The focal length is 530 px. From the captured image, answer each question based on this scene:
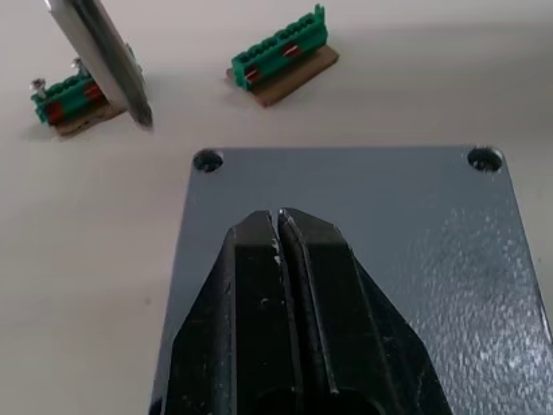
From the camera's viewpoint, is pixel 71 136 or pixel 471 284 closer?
pixel 471 284

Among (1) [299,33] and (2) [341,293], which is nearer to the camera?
(2) [341,293]

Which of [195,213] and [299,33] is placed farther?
[299,33]

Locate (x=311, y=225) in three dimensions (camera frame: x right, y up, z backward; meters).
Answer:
(0.007, -0.004, -0.104)

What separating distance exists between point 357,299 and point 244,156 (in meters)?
0.054

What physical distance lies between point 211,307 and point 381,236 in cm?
5.4

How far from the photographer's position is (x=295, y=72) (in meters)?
0.227

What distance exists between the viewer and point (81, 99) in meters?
0.219

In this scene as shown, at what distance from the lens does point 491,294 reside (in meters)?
0.111

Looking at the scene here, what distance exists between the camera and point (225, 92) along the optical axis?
228 mm

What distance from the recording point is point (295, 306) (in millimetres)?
82

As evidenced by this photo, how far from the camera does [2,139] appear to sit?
223 mm

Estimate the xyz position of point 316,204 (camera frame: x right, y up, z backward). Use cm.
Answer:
(0.9, 0.1, -11.7)

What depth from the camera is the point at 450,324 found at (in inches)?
4.19

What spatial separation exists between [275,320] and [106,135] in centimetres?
17.3

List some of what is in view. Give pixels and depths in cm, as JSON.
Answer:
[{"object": "lid", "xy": [425, 268], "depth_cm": 11.2}]

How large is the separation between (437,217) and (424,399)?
2.20 inches

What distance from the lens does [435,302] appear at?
108 millimetres
